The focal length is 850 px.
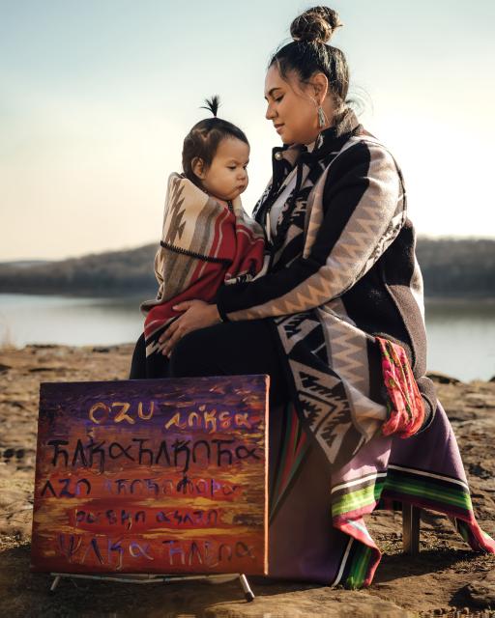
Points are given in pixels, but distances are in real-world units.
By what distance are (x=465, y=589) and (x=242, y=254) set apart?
143 cm

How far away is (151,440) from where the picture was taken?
2.68 meters

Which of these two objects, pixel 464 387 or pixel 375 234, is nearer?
pixel 375 234

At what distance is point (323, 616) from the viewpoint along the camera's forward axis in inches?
101

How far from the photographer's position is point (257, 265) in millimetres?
3236

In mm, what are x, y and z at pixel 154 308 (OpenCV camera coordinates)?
(-364, -2, 3311)

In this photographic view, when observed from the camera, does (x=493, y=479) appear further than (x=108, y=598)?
Yes

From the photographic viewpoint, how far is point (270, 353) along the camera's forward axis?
295 centimetres

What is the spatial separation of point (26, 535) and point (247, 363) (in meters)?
1.31

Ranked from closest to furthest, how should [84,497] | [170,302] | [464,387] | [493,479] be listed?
[84,497] < [170,302] < [493,479] < [464,387]

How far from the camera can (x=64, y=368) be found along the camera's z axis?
28.7ft

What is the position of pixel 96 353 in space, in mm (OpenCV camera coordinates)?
(-1833, 545, 10289)

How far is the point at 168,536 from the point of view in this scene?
2.63m

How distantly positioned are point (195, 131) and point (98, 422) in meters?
1.33

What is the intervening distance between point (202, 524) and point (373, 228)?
1.17 m

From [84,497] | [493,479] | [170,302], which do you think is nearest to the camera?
[84,497]

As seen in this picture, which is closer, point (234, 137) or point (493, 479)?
point (234, 137)

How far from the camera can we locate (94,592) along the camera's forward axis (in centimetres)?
286

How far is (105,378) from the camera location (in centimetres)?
823

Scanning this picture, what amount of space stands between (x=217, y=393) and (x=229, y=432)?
0.13 m

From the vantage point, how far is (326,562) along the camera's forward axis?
2.94 metres

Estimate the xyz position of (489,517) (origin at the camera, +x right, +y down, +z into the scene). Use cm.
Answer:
(108, 93, 379)

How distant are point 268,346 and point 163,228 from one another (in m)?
0.76
